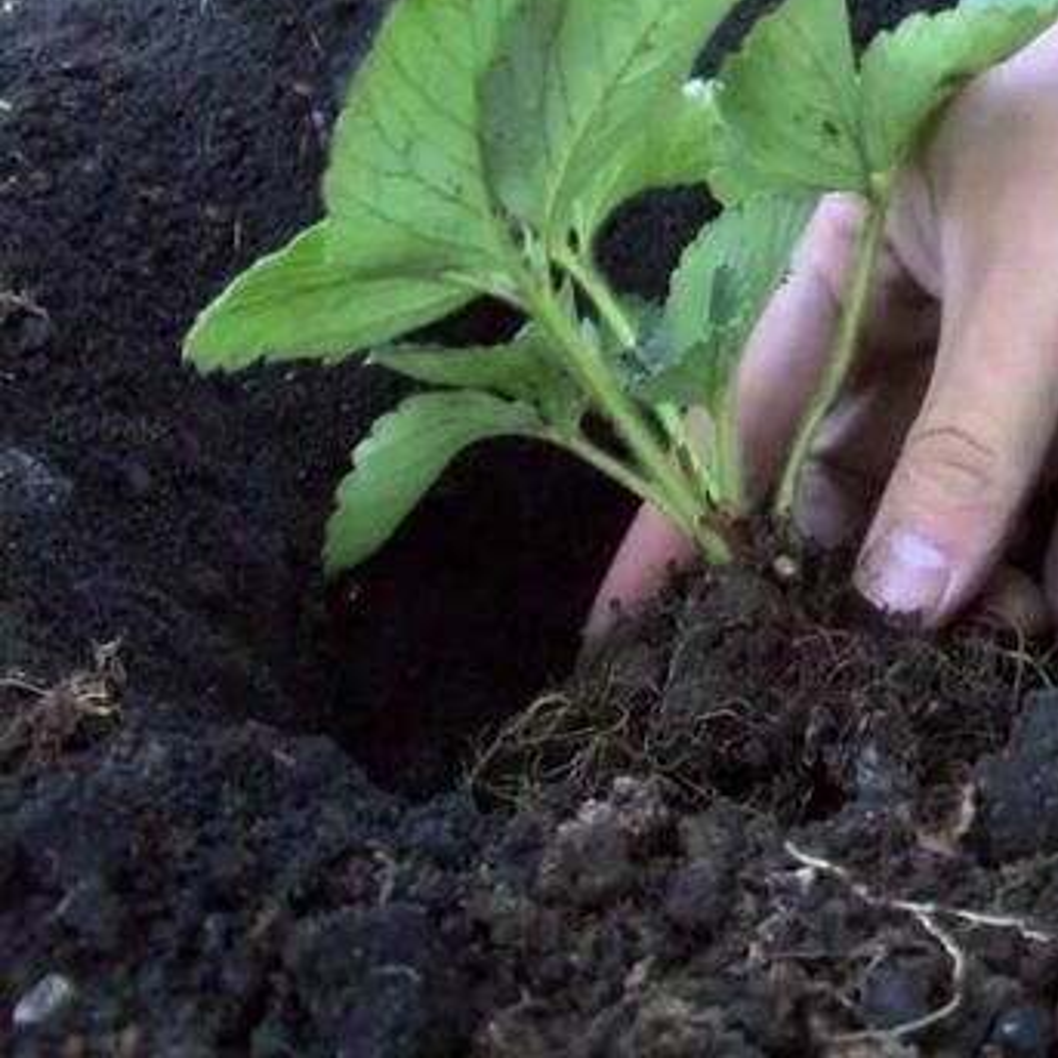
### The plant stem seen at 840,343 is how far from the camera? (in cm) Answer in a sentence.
The plant stem seen at 840,343 sits 51.7 cm from the camera.

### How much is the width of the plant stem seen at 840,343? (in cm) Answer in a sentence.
For the plant stem seen at 840,343, the width is 0.3 cm.

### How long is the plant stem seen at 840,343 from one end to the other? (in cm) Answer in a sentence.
The overall length of the plant stem seen at 840,343 works out to 5.2 cm.

